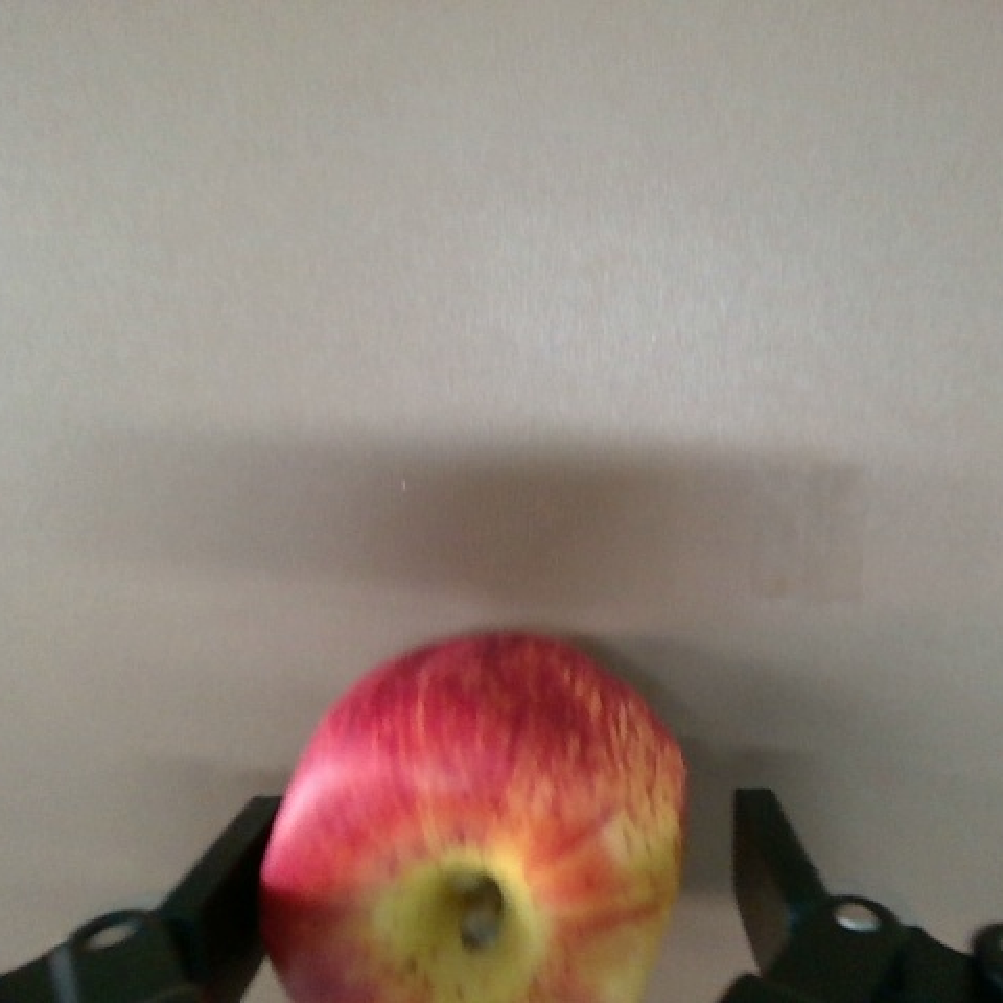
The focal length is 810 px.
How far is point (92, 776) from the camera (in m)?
0.17
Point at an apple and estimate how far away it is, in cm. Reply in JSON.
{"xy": [475, 847], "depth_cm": 11.3}
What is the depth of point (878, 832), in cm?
17.0
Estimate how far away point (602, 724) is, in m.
0.13
